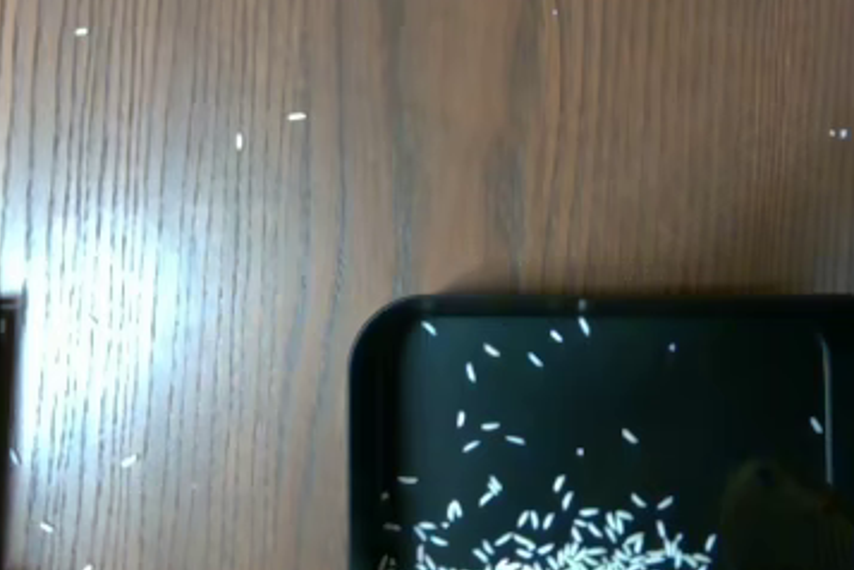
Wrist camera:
> How far are the fingers' ends from the black tray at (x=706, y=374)?
9.1 in.
